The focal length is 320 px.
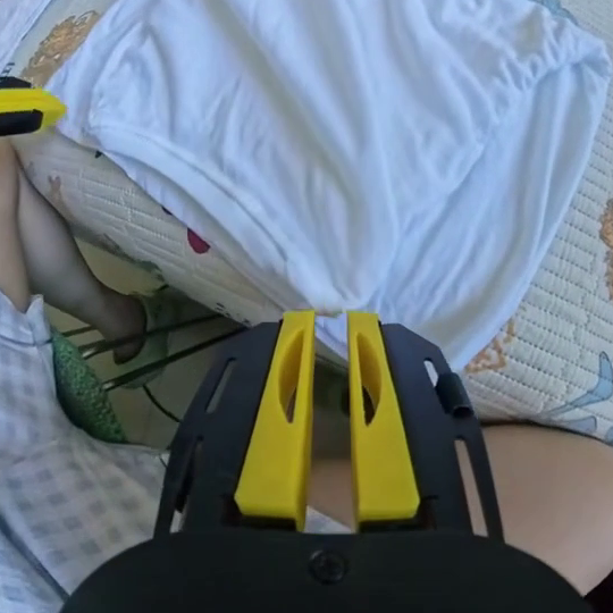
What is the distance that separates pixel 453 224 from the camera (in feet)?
0.60

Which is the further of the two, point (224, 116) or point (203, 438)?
point (224, 116)

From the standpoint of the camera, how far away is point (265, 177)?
8.26 inches

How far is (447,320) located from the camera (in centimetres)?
18.8

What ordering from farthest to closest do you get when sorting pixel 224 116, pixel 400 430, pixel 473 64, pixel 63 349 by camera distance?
pixel 63 349 → pixel 224 116 → pixel 473 64 → pixel 400 430

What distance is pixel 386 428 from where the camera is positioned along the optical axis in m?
0.07

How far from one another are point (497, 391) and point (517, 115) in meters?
0.19

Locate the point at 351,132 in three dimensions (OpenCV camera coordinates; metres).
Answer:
(0.028, -0.117, 0.194)

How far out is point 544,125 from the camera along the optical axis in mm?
162

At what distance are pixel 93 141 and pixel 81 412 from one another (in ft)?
0.83

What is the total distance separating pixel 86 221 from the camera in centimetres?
28.1

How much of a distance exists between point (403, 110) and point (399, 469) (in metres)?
0.21

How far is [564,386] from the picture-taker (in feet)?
0.56

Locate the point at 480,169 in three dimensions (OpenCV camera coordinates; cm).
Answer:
(11.2, -9.1, 17.7)

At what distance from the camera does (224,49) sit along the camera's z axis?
21.0cm

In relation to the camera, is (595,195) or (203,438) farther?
(595,195)

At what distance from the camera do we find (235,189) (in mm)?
214

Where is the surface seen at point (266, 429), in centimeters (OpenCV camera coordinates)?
(-1.0, 3.0, 7.4)

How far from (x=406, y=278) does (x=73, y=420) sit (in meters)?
0.33

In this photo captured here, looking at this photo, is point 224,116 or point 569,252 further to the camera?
point 224,116

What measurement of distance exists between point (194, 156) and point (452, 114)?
0.605ft

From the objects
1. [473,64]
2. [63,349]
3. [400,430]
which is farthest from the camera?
[63,349]

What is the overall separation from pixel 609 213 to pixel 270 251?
0.833 feet
